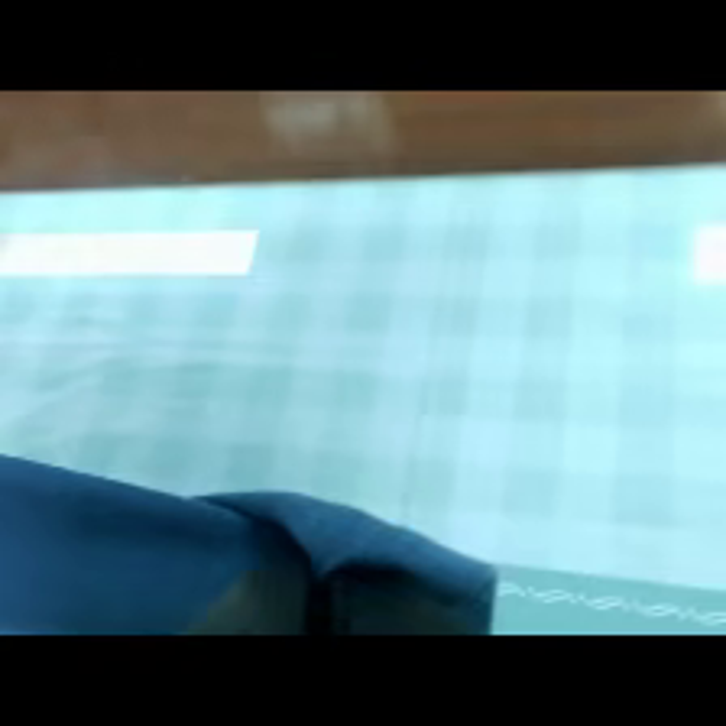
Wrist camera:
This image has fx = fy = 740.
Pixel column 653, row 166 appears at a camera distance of 0.643 metres.
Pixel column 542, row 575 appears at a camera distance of 0.537 metres.
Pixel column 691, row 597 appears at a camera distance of 0.507 metres.
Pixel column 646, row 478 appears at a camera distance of 0.542 metres.
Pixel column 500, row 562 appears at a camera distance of 0.549 metres.
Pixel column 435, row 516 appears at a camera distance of 0.575 metres.
